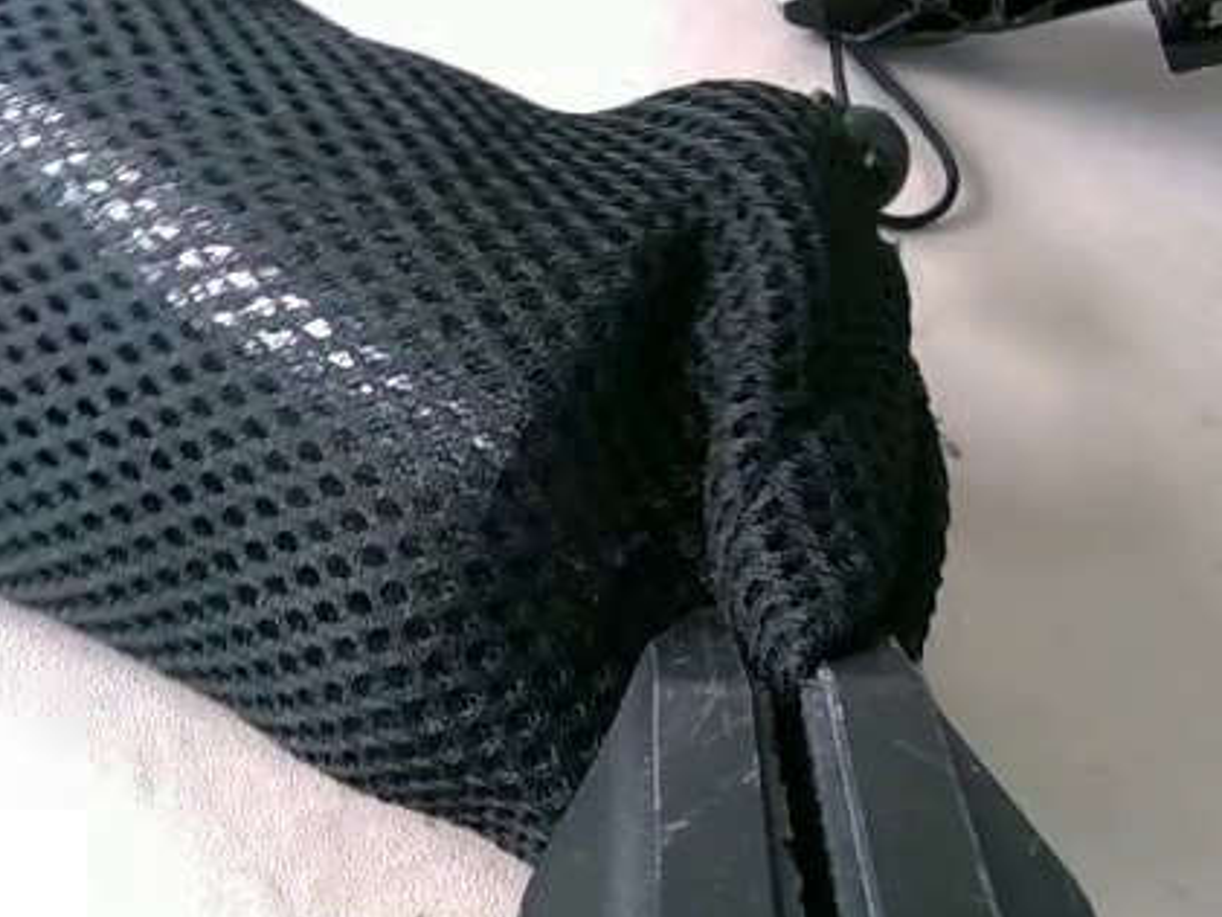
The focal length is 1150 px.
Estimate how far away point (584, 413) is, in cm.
9.5
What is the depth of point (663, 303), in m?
0.101
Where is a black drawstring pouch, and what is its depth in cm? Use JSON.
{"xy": [358, 436], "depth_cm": 9.7}
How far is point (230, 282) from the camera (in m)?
0.102
